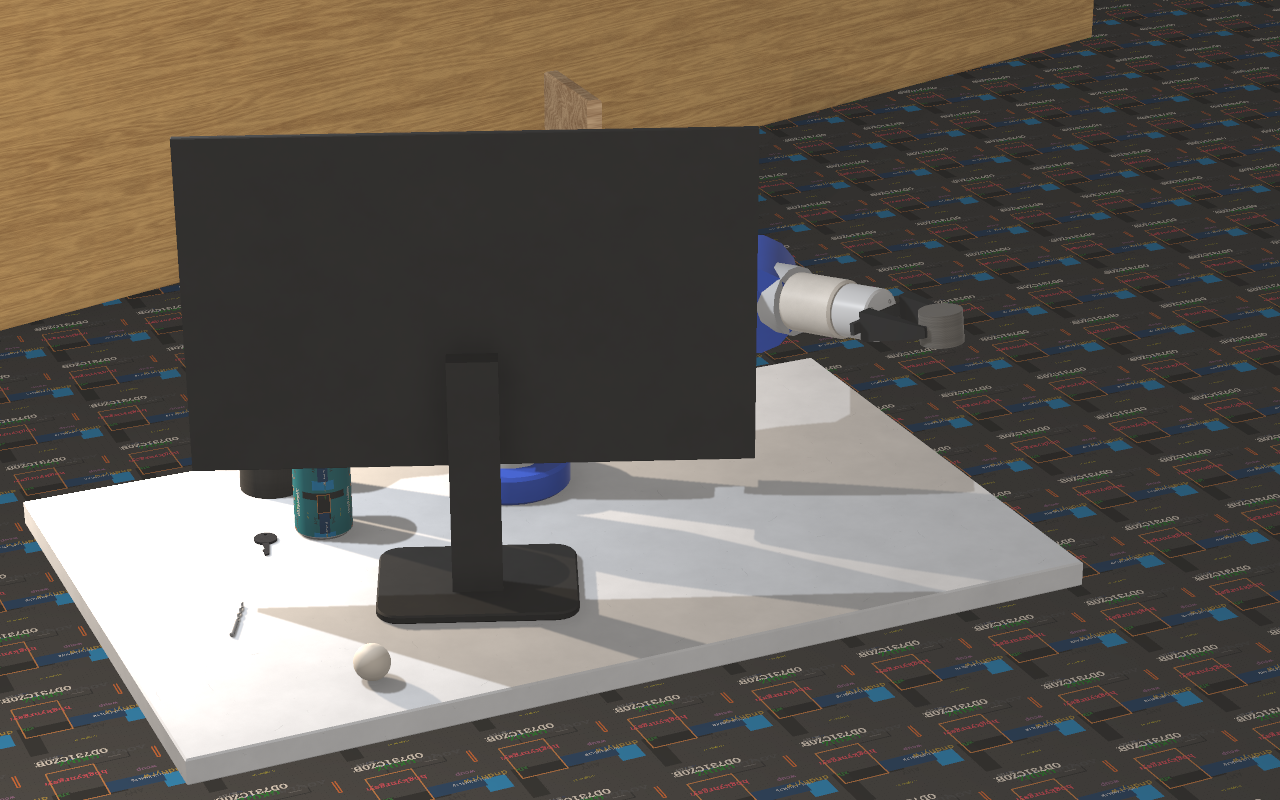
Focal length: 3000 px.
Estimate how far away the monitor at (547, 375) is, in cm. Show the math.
Actual size ~ 60.4 cm
Opposite edges: (186, 382), (755, 371)
Size in the image = sqrt((755 - 186)**2 + (382 - 371)**2) = 569 px
Depth = focal length * actual size / size in the image = 3000 * 60.4 / 569 = 318.5 cm
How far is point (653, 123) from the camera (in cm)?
751.8
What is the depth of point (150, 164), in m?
6.60
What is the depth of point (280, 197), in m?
3.10
